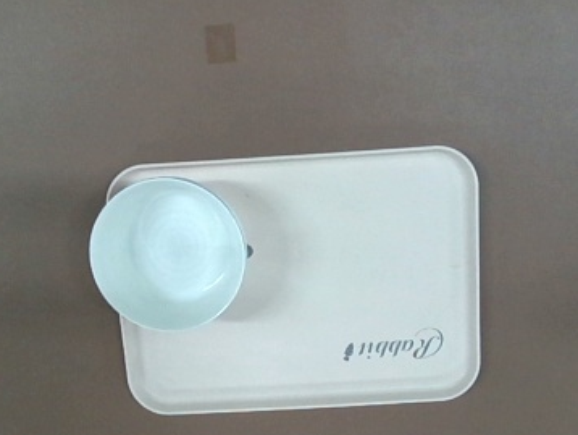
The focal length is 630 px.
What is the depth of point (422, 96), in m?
0.504
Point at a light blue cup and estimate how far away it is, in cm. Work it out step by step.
Position in the image: (167, 241)
Endpoints: (97, 219), (237, 289)
Apparent span = sqrt((237 - 97)^2 + (289 - 219)^2) = 157 px
Physical span ≈ 11.9 cm
Distance = focal length * physical span / apparent span = 630 * 11.9 / 157 = 47.8 cm
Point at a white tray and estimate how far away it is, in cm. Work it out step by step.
Position in the image: (354, 311)
Endpoints: (291, 157), (305, 407)
Apparent span = sqrt((305 - 291)^2 + (407 - 157)^2) = 250 px
Physical span ≈ 22.0 cm
Distance = focal length * physical span / apparent span = 630 * 22.0 / 250 = 55.4 cm
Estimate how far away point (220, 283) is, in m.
0.512
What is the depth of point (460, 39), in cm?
49.5
